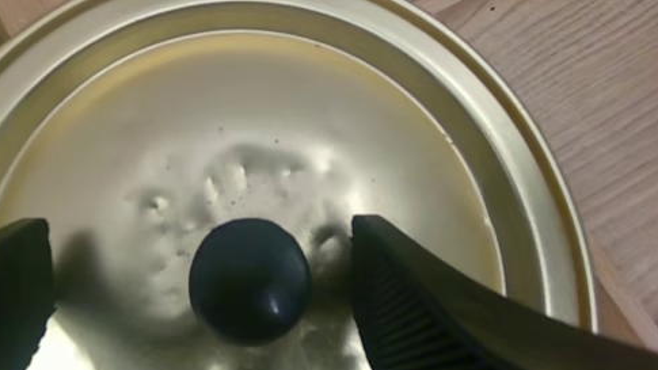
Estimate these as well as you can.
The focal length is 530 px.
In this photo, would you say the black knob seen at column 247, row 281 is down or up from the lid seen at column 356, row 95?
[a] up
[b] down

[b] down

Which way must the black knob seen at column 247, row 281 move to reach the lid seen at column 356, row 95, left or right?
[a] left
[b] right

[b] right

In terms of width, is the black knob seen at column 247, row 281 larger than 1 cm?
[a] No
[b] Yes

[b] Yes

